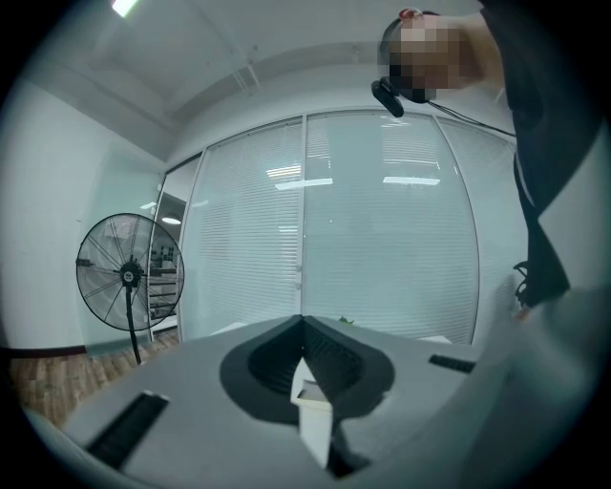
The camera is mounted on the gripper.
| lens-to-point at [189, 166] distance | 1.335 m |
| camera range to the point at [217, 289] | 0.895 m |
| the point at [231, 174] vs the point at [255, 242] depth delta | 0.166 m |
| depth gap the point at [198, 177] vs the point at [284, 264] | 0.349 m |
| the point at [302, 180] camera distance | 0.869 m |
